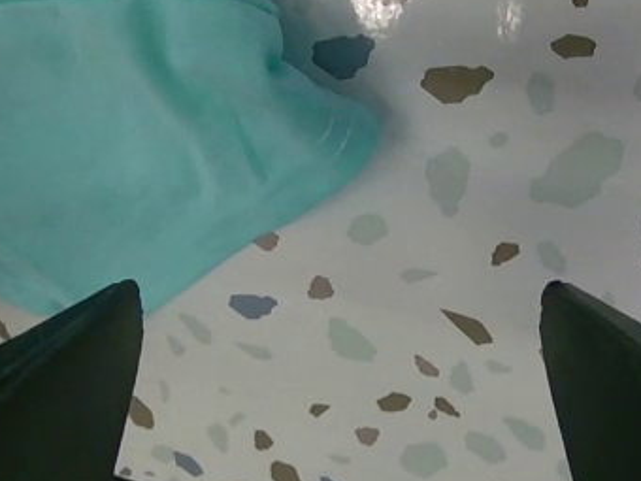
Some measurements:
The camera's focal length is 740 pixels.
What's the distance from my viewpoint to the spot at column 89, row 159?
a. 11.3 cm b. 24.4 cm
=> b
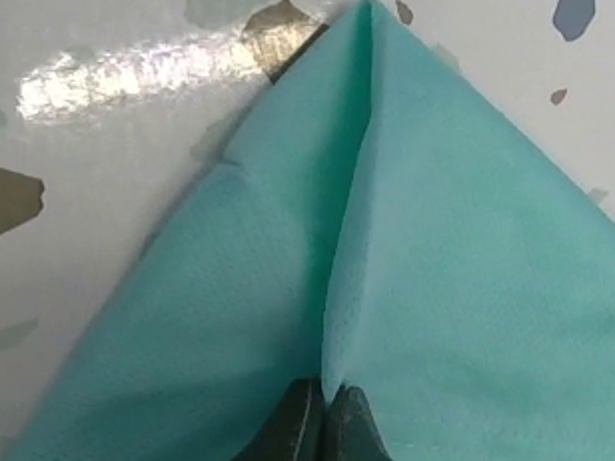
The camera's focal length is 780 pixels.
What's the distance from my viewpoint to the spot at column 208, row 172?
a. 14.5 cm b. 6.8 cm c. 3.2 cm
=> a
